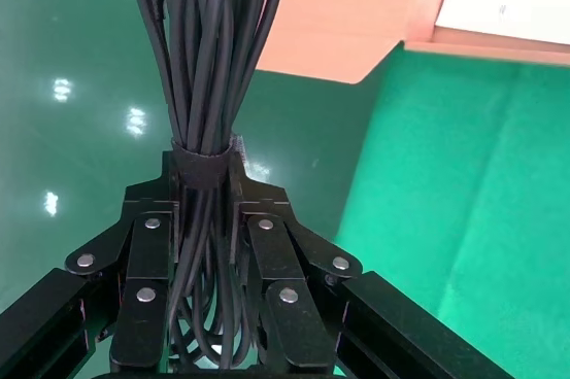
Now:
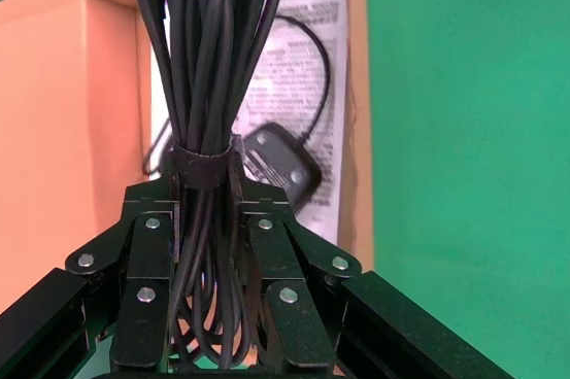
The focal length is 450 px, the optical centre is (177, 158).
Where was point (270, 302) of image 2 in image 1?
on the gripper
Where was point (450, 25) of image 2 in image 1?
out of view
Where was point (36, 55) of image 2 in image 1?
out of view
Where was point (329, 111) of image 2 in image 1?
out of view
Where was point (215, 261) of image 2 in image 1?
moved
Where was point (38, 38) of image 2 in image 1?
out of view
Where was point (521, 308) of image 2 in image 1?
out of view
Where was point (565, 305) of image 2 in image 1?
out of view
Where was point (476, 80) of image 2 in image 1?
out of view
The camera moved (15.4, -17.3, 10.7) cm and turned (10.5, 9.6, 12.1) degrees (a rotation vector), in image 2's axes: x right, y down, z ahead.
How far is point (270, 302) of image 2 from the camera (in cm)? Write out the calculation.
Match in image 1: it moves with the camera, so can't triangulate
Depth ≈ 9.2 cm
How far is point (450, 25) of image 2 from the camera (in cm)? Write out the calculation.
Match in image 1: out of view, so can't triangulate
Depth ≈ 21.2 cm
